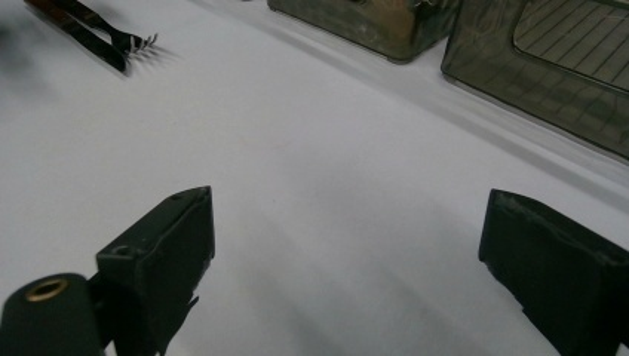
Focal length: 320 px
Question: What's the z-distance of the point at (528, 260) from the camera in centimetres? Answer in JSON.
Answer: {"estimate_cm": 7.5}

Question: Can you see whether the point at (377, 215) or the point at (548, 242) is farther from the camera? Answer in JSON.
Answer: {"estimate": "point at (377, 215)"}

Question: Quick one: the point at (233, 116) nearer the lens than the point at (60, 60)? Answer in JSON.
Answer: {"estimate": true}

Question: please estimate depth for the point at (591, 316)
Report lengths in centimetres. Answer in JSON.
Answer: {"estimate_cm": 6.1}

